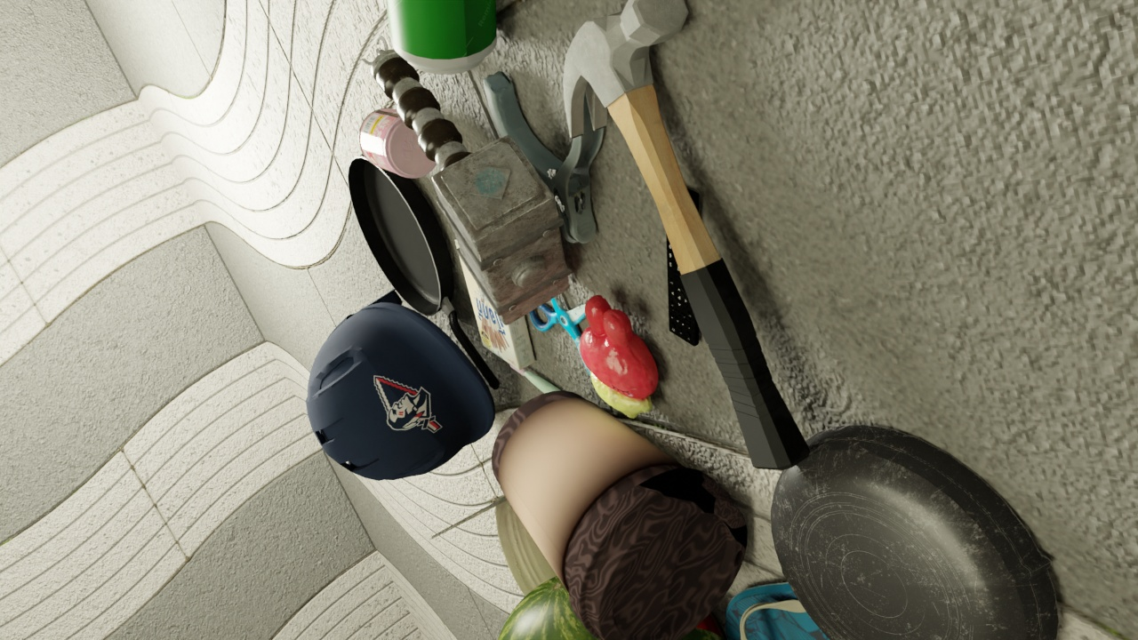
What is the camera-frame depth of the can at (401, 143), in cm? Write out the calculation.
Opposite edges: (367, 115), (423, 177)
True size across the view ≈ 9.1 cm
Size in pixels = √((423 - 367)² + (177 - 115)²) = 84 px
Focal length ≈ 820 px
Distance = focal length · true size / size in pixels = 820 · 9.1 / 84 = 88.8 cm
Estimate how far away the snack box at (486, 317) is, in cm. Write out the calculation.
Opposite edges: (455, 240), (521, 374)
True size across the view ≈ 17.0 cm
Size in pixels = √((521 - 455)² + (374 - 240)²) = 149 px
Distance = focal length · true size / size in pixels = 820 · 17.0 / 149 = 93.6 cm
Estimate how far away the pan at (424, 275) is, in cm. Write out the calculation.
Opposite edges: (379, 167), (488, 384)
True size across the view ≈ 31.4 cm
Size in pixels = √((488 - 379)² + (384 - 167)²) = 243 px
Distance = focal length · true size / size in pixels = 820 · 31.4 / 243 = 106.0 cm
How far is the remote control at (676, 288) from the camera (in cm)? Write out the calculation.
Opposite edges: (688, 187), (687, 343)
True size across the view ≈ 12.0 cm
Size in pixels = √((688 - 687)² + (343 - 187)²) = 156 px
Distance = focal length · true size / size in pixels = 820 · 12.0 / 156 = 63.1 cm
